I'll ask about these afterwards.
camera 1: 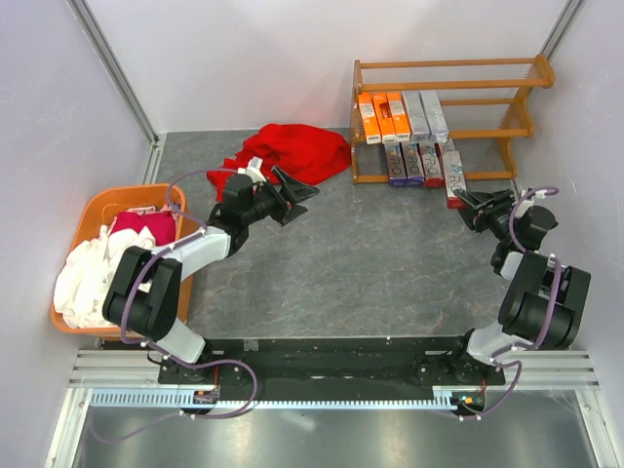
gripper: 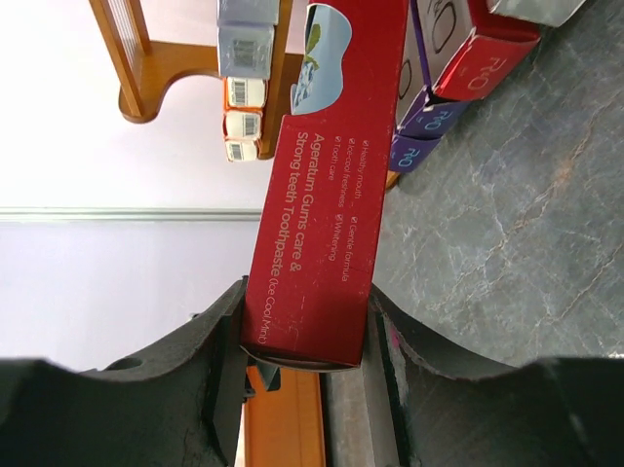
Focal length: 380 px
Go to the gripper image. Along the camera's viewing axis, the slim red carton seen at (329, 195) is 0.128 meters out.
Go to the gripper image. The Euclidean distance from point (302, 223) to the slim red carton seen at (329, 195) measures 0.014 meters.
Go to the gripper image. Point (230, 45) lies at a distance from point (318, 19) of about 0.127 meters.
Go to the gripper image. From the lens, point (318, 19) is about 0.146 meters away.
